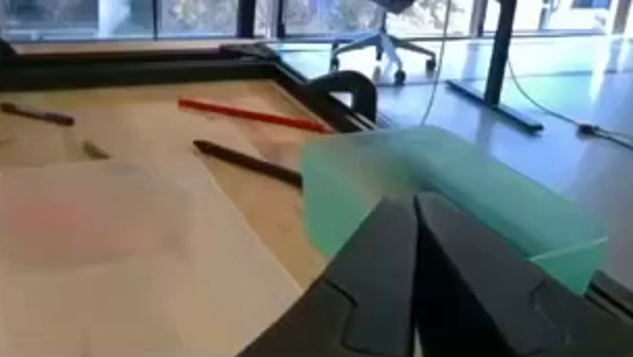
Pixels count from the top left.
> How much distance separates the camera from the surface at (204, 229)?
A: 0.8 feet B: 1.4 feet
B
> Measure how far the surface at (424, 5) and the surface at (625, 144) are from each other.
A: 3.0 feet B: 9.0 feet C: 15.6 feet D: 5.2 feet
D
> Need depth of the surface at (73, 7) from the camera.
A: 3.4 feet B: 11.2 feet C: 6.2 feet
B
